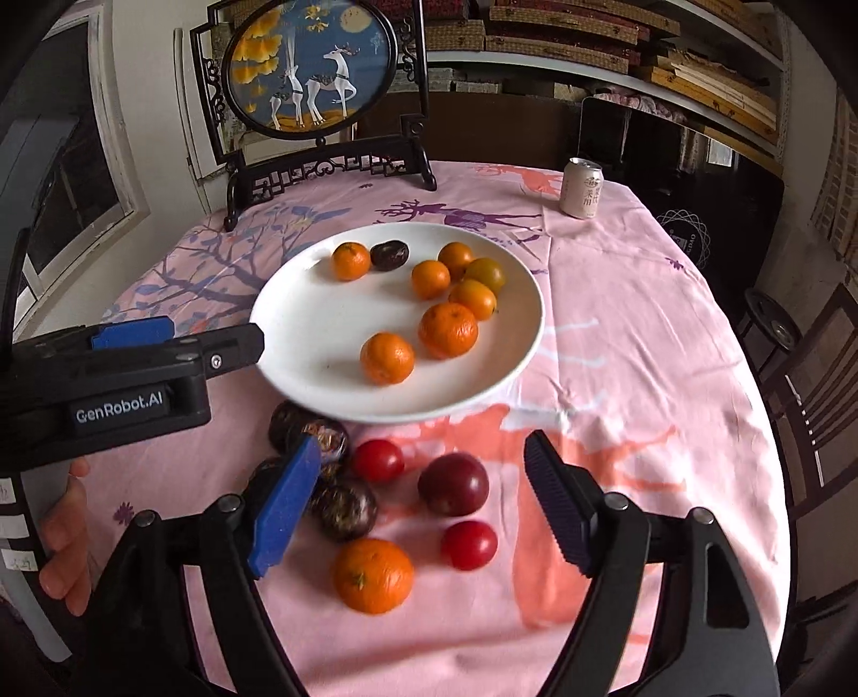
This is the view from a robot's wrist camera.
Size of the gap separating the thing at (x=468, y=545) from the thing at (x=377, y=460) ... 4.7 cm
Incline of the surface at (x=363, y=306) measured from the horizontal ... 2°
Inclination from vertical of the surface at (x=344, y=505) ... 81°
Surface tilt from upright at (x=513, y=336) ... 55°
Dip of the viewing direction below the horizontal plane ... 48°
